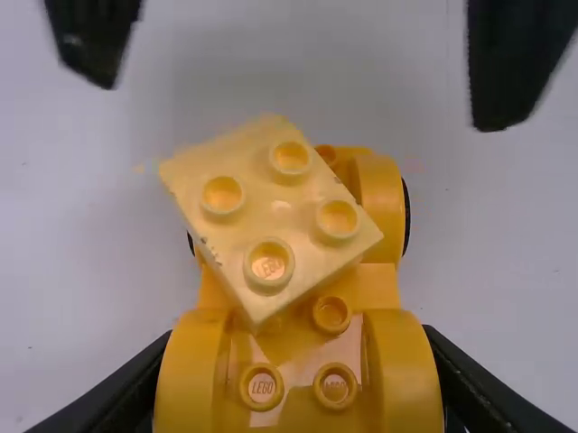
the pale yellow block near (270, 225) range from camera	7 cm
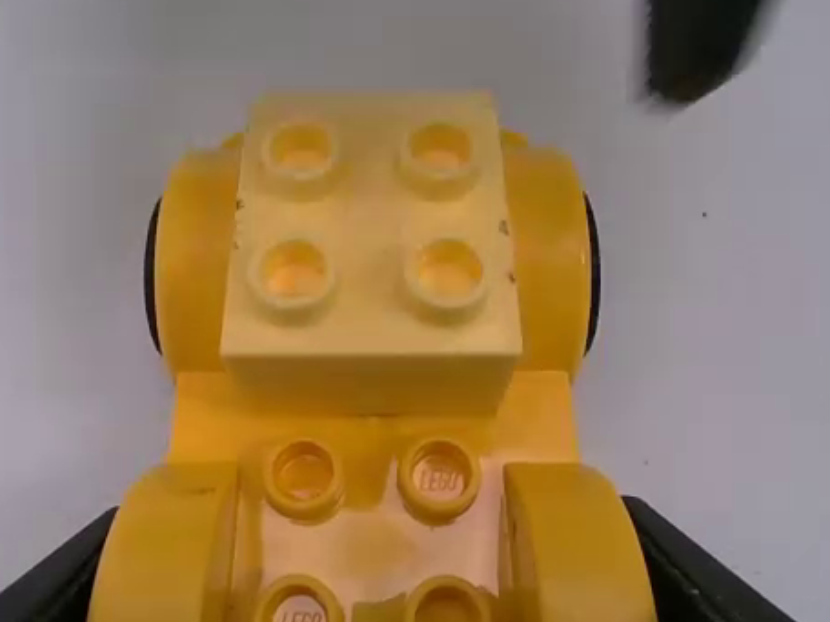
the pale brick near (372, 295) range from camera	8 cm
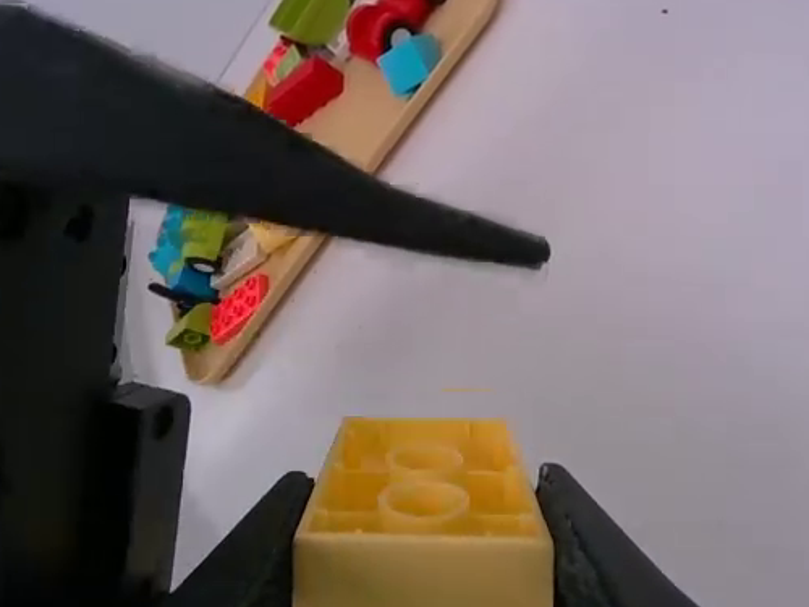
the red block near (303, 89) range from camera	52 cm
